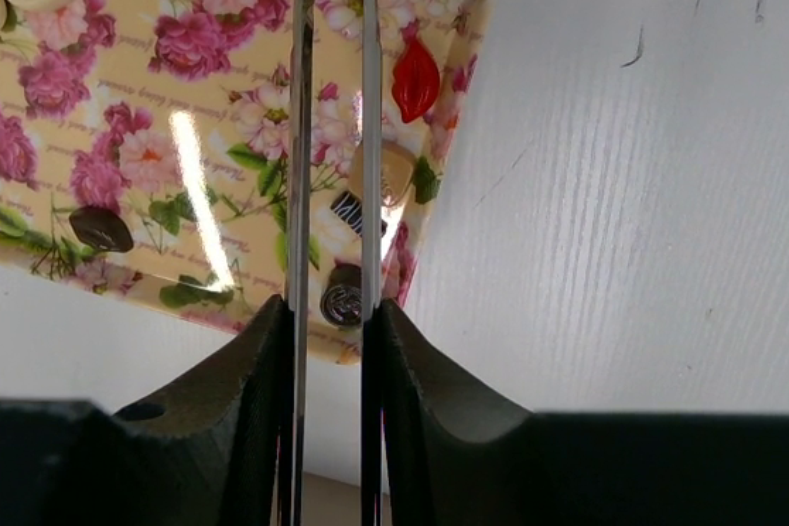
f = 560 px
Give me the width of the chocolate seen at column 101, row 229, please. -> Close to 2.7 cm.
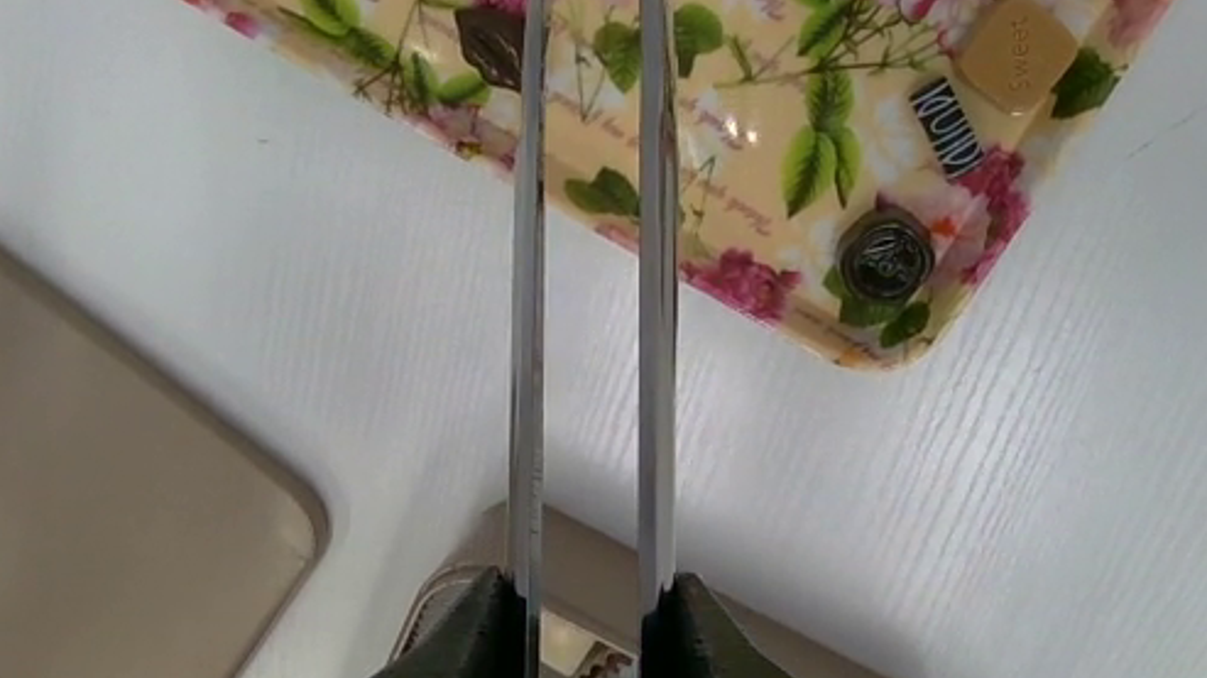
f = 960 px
Give me the width of the tan square seen at column 1014, row 57, please. -> Close to 2.5 cm.
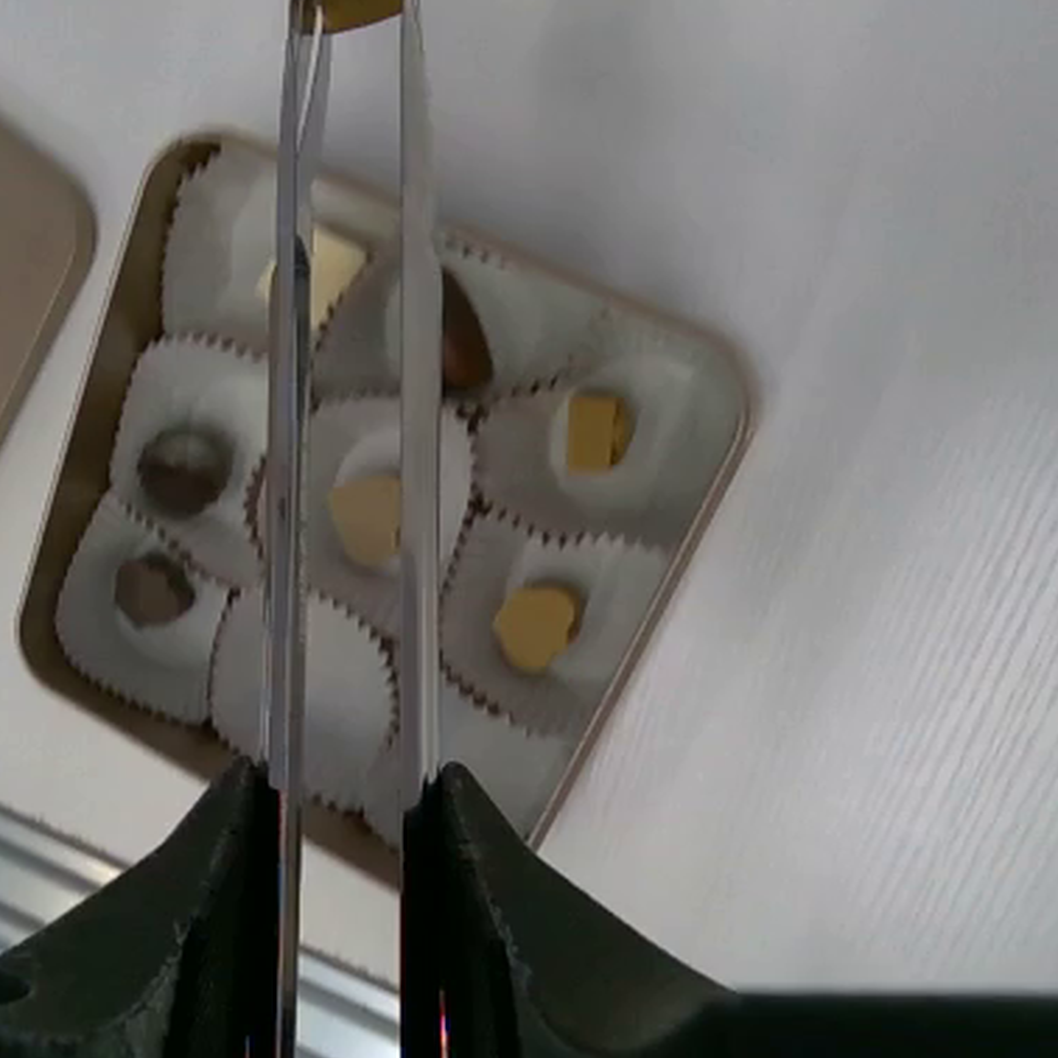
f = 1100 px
Give me the width of the brown chocolate seen at column 183, row 463, please. -> Close to 3.1 cm.
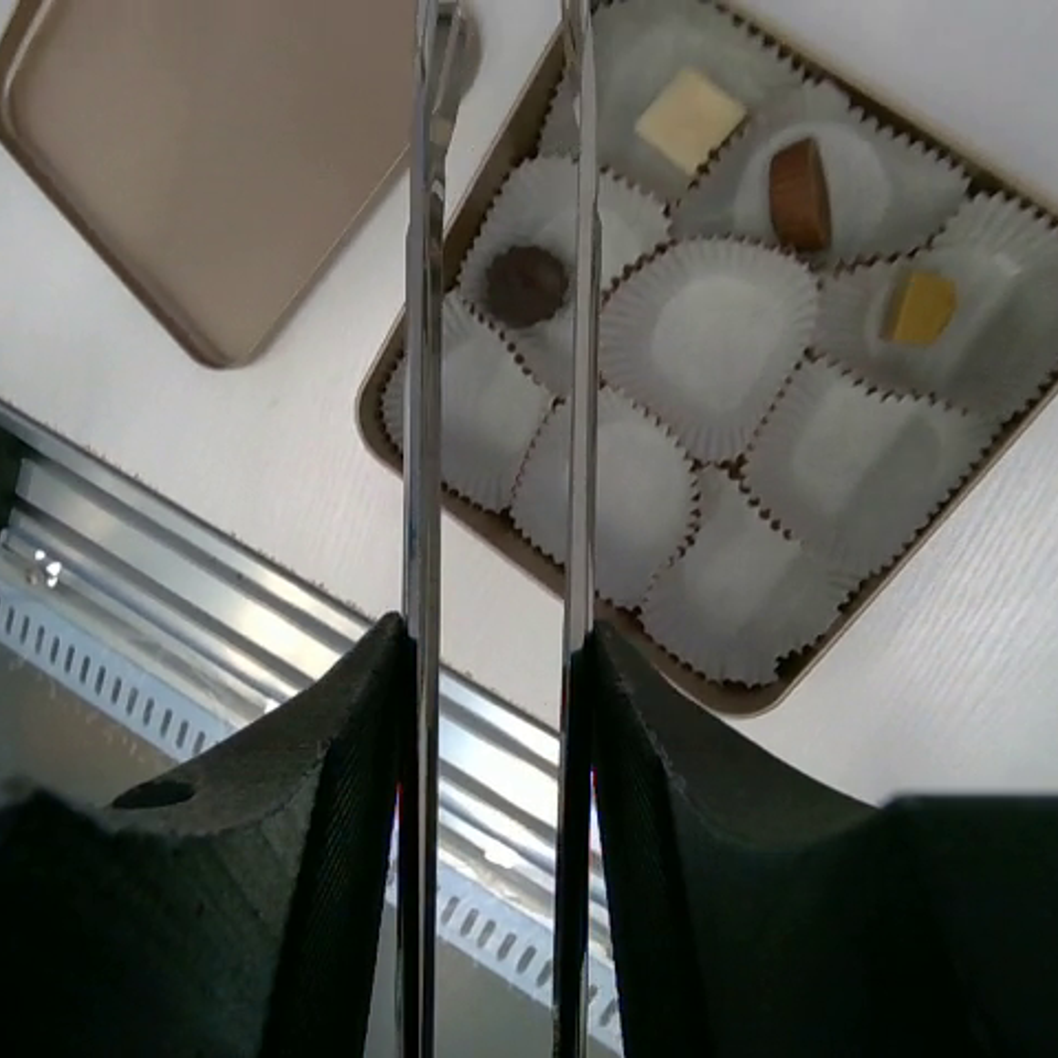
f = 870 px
Give me the width of the golden-tan chocolate cube seen at column 693, row 115, please. -> Close to 2.6 cm.
